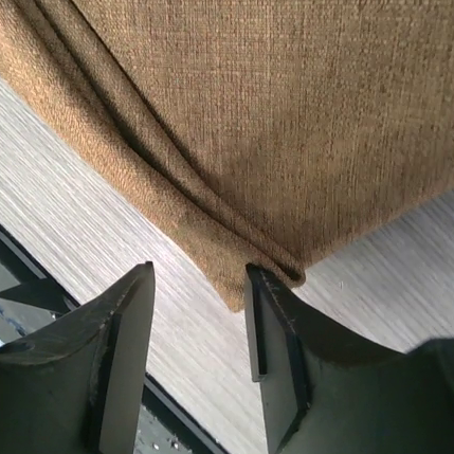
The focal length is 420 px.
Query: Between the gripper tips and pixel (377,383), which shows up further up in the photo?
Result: the gripper tips
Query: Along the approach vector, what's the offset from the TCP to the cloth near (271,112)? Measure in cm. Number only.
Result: 1.9
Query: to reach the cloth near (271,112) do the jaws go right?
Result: yes
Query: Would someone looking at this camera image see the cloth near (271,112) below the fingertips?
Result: no
